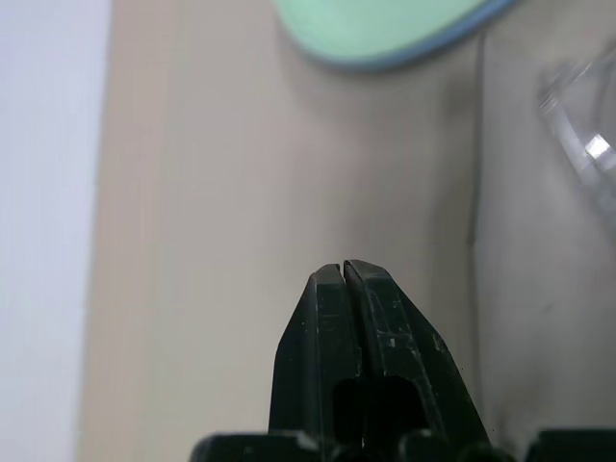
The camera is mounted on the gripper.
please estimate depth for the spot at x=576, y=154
I'd say 13.0 cm.

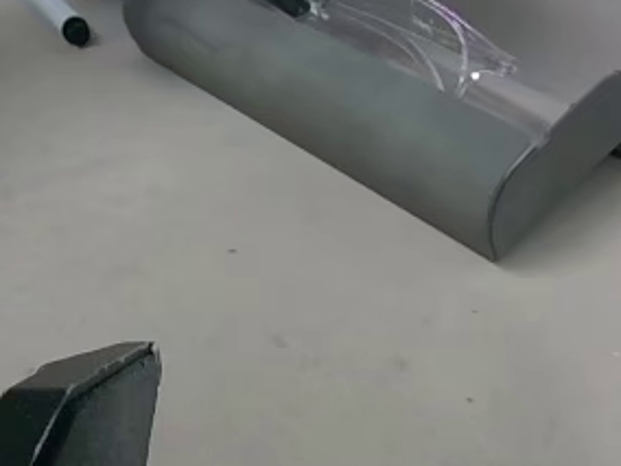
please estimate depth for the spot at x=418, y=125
I'd say 19.9 cm.

